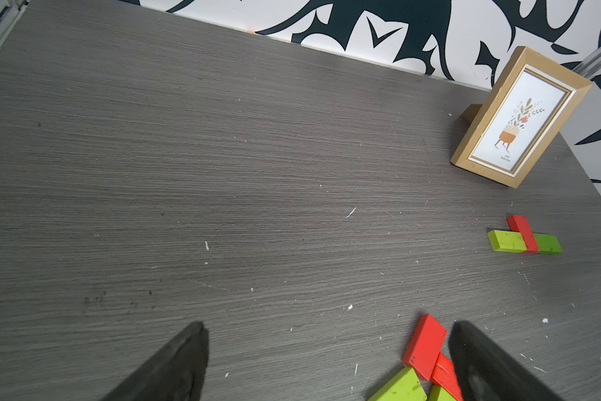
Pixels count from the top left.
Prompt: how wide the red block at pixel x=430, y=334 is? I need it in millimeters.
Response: 35 mm

